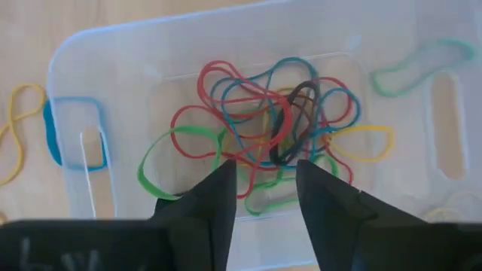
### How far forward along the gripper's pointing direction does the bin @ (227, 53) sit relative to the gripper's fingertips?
About 0.103 metres.

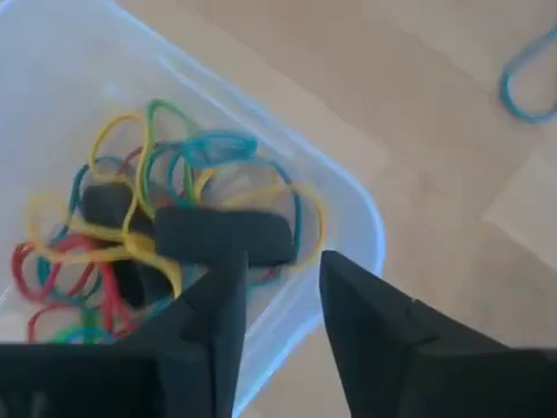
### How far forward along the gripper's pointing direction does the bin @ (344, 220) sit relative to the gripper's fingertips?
About 0.069 metres.

